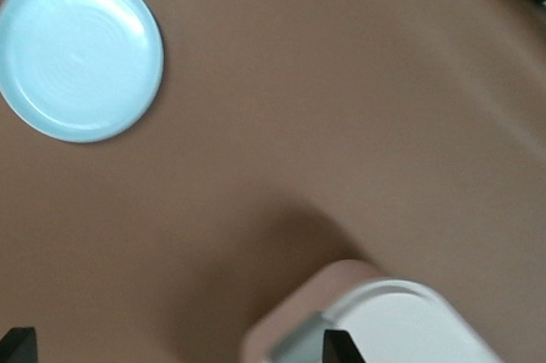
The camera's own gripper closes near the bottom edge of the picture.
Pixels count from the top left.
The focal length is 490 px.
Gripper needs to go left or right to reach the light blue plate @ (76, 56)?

left

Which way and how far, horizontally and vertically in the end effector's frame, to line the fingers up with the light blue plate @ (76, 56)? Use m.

left: 0.138 m / up: 0.159 m

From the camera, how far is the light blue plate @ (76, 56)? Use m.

0.535 m

